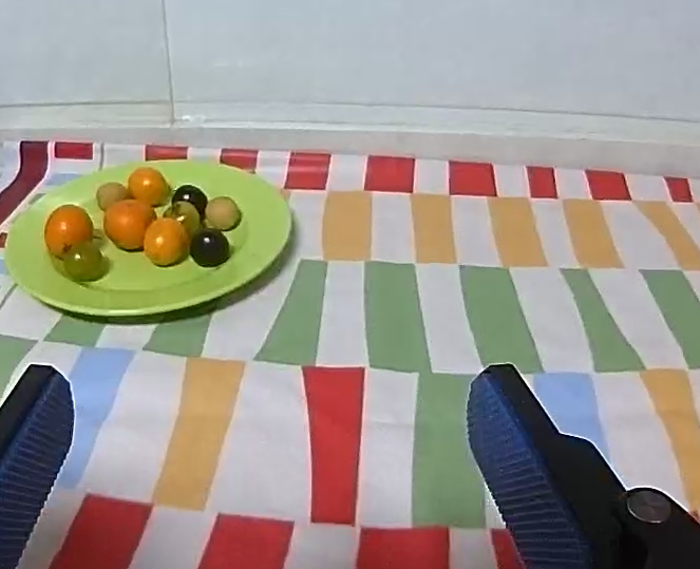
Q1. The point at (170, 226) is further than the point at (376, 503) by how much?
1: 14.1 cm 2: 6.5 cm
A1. 1

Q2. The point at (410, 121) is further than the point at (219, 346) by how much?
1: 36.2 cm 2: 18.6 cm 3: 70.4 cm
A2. 2

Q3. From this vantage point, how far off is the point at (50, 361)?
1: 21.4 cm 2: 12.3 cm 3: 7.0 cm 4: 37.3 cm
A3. 4

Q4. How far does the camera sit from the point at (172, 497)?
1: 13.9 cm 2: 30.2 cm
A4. 2

